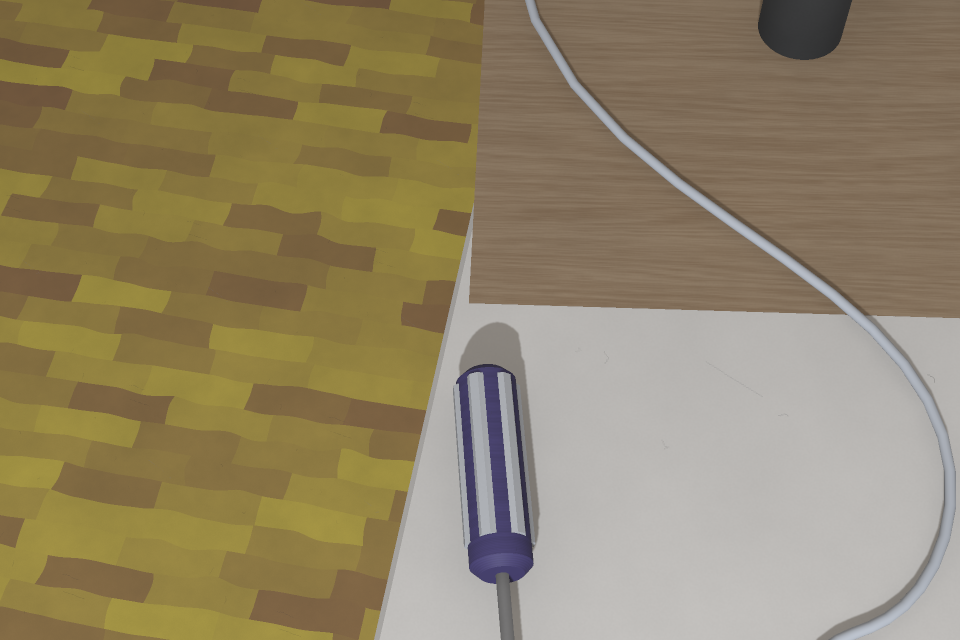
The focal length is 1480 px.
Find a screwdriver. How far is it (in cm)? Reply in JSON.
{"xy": [494, 481], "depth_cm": 46.8}
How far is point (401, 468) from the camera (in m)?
1.302
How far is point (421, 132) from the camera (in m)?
1.503
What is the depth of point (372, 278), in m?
1.409
